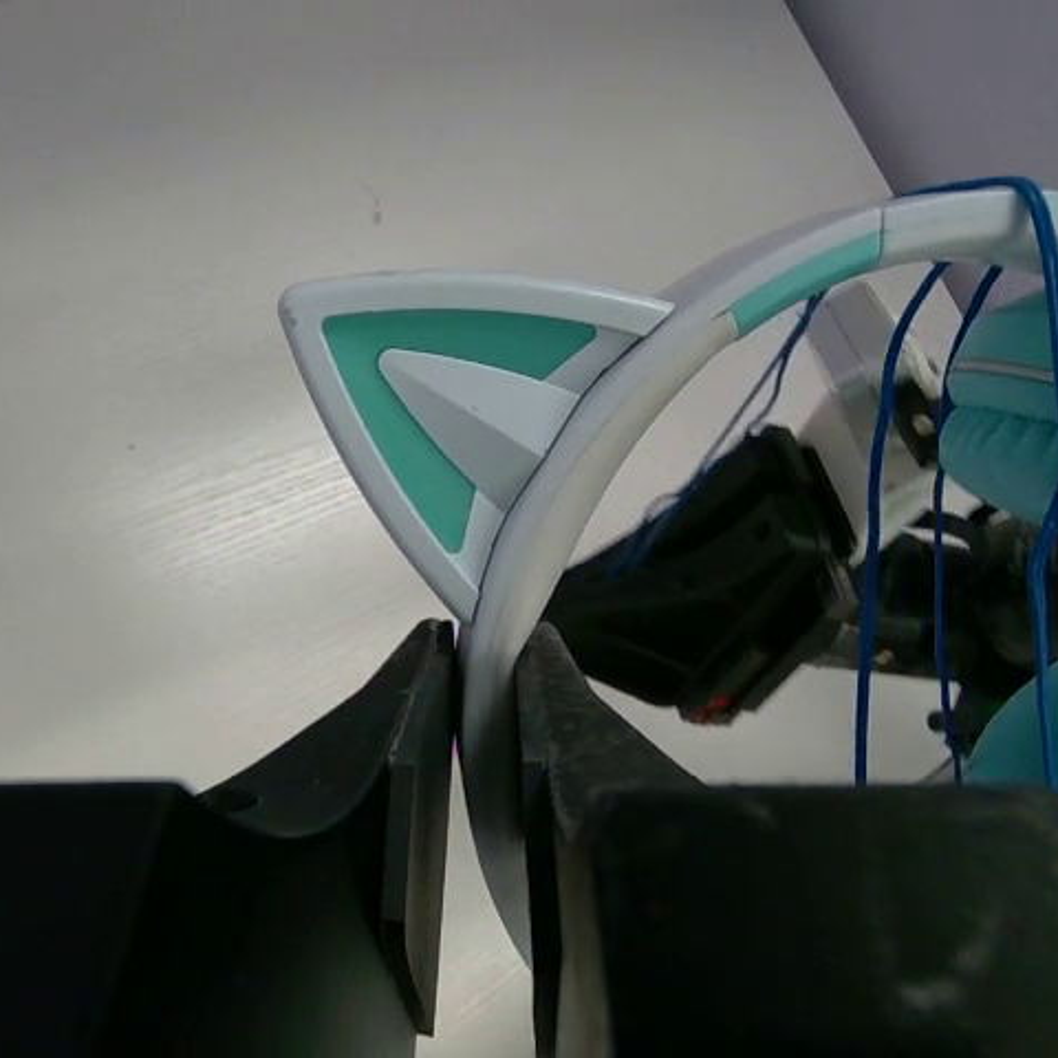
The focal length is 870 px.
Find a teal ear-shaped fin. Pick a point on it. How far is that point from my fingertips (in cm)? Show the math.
Where the fingertips would meet: pixel (486, 635), depth ~ 14.9 cm
Teal ear-shaped fin: pixel (448, 375), depth ~ 11.4 cm
Forward = object depth - fingertip depth = 11.4 - 14.9 = -3.5 cm
Right of the fingertips ~ -0.4 cm
Down from the fingertips ~ -3.8 cm
Distance = sqrt(forward**2 + right**2 + down**2) = sqrt((-3.5)**2 + (-0.4)**2 + (-3.8)**2) = 5.2 cm
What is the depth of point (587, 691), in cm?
10.7
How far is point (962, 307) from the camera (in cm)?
72.5
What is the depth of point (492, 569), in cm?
12.1
